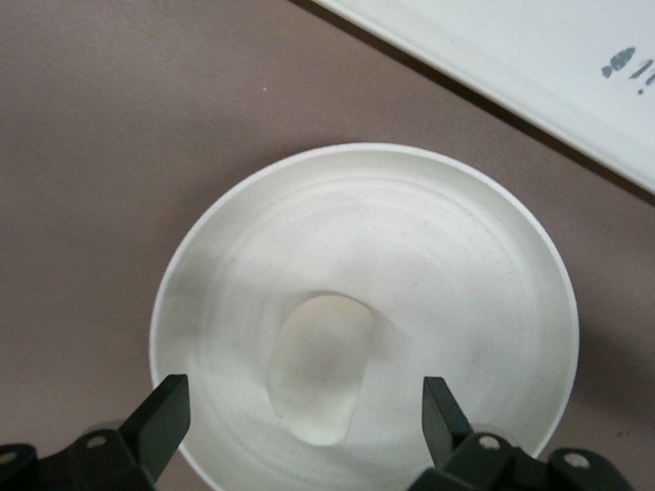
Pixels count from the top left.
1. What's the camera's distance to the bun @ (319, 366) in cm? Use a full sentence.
The range from the camera to the bun @ (319, 366) is 18.8 centimeters.
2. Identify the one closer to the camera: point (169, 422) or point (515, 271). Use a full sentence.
Of point (169, 422) and point (515, 271), the lower depth value goes to point (169, 422).
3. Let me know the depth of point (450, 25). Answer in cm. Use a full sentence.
From the look of it, point (450, 25) is 17.3 centimeters from the camera.
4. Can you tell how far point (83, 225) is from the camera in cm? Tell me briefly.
Point (83, 225) sits 19.1 centimeters from the camera.
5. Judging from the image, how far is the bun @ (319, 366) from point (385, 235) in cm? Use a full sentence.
The direct distance between the bun @ (319, 366) and point (385, 235) works out to 6.9 centimeters.
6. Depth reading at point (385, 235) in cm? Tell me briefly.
The z-distance from the camera to point (385, 235) is 18.9 centimeters.
